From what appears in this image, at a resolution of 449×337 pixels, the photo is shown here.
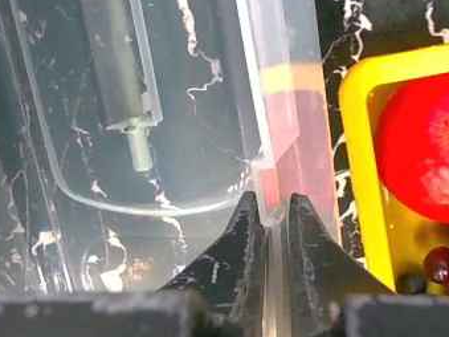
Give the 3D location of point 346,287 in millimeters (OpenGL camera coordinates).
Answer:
(19, -19, -82)

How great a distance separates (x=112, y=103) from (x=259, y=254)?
0.653 ft

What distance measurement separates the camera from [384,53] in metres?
0.278

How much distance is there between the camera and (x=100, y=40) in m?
0.281

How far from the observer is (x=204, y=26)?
248 mm

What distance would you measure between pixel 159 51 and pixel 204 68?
0.089 ft

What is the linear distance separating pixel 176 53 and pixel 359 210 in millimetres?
117

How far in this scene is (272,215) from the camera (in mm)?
127

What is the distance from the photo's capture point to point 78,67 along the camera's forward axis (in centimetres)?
29.3

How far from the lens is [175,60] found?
0.261 metres

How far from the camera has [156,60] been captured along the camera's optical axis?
0.266 m

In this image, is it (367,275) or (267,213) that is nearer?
(367,275)

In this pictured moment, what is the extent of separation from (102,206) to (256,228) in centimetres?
20.8

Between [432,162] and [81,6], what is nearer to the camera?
[432,162]

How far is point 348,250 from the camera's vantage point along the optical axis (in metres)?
0.314

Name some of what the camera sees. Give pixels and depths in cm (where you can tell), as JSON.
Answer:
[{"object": "clear handle", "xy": [114, 29]}, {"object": "red tomato", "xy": [444, 145], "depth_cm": 21.7}]

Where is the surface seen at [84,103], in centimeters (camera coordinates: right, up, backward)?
(-7.7, 3.7, -29.7)

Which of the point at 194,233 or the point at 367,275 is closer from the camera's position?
the point at 367,275
